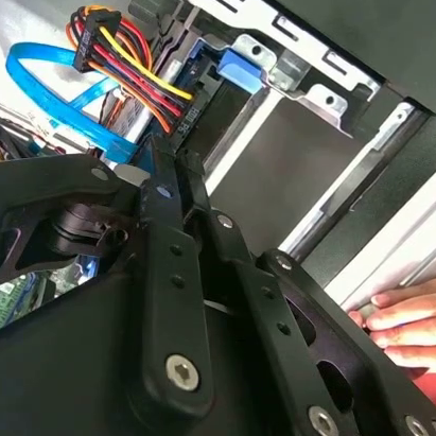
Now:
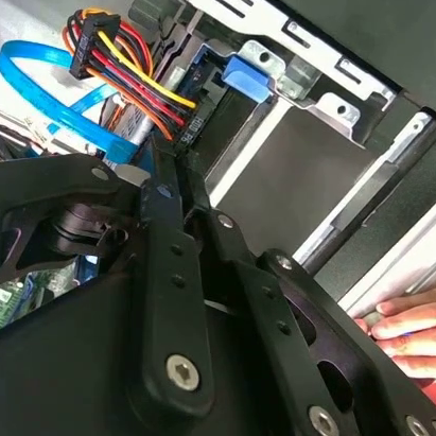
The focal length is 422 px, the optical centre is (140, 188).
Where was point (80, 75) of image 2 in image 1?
[82, 69]
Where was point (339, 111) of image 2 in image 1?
[328, 102]
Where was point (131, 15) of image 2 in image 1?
[130, 10]
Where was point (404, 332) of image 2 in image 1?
[398, 323]
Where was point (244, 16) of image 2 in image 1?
[236, 11]
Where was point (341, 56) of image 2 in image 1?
[327, 49]
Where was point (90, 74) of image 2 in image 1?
[92, 68]
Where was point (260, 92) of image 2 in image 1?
[253, 84]
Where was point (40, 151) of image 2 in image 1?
[43, 144]
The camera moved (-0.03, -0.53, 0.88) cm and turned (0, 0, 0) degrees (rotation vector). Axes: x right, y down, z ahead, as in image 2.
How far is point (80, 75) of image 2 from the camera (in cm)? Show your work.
Same point in image 1: (82, 69)
Lens distortion: small
Without the rotation = (82, 69) rotated by (0, 0, 0) degrees = (82, 69)
Disparity in y = 69 − 75 = -6 px, too small to triangulate
Estimated depth ≈ 16.2 cm
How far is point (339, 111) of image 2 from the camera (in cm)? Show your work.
Same point in image 1: (328, 102)
Lens distortion: small
Without the rotation = (328, 102) rotated by (0, 0, 0) degrees = (328, 102)
Disparity in x = 328 − 339 = -11 px
Pixels from centre = 328 − 140 = 188 px
Depth = (focal length × move right − pixels from centre × move ahead) / disparity = (422 × (-0.03) − 188 × 0.88) / (-11) = (-12.66 − 165.44) / (-11) = -178.1 / (-11) = 16.2 cm
